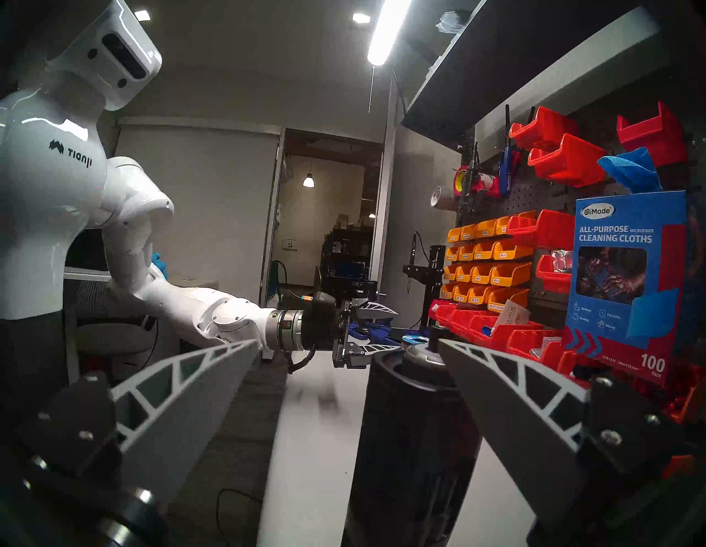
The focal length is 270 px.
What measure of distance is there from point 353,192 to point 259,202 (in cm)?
220.6

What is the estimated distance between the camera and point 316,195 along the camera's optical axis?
14.354 ft

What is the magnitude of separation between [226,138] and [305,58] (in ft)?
3.567

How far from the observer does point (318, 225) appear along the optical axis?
173.74 inches

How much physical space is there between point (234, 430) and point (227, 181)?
2176mm

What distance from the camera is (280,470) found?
0.955 ft

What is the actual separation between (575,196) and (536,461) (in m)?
0.778

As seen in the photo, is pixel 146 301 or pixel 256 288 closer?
pixel 146 301

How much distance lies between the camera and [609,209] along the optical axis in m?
0.311

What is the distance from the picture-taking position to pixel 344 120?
262.9 cm

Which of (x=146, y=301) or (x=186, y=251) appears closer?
(x=146, y=301)

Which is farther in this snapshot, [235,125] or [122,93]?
[235,125]

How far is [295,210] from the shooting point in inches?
170.97

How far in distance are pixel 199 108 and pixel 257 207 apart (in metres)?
1.182

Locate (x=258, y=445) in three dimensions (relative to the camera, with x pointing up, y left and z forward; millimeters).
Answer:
(-1095, 563, 1564)

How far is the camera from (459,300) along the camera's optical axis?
947 millimetres

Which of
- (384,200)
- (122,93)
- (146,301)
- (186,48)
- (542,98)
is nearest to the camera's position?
(122,93)

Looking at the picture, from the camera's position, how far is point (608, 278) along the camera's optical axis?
314 mm

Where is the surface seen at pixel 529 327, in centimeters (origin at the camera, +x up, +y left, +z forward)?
(-13.9, -44.7, 61.9)

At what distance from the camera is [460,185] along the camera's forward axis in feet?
3.295

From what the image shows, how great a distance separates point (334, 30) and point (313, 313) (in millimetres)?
2548

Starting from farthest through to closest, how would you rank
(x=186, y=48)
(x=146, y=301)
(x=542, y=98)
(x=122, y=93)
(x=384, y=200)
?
1. (x=186, y=48)
2. (x=384, y=200)
3. (x=542, y=98)
4. (x=146, y=301)
5. (x=122, y=93)

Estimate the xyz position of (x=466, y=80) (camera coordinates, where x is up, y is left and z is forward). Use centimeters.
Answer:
(62.3, -38.4, 78.4)
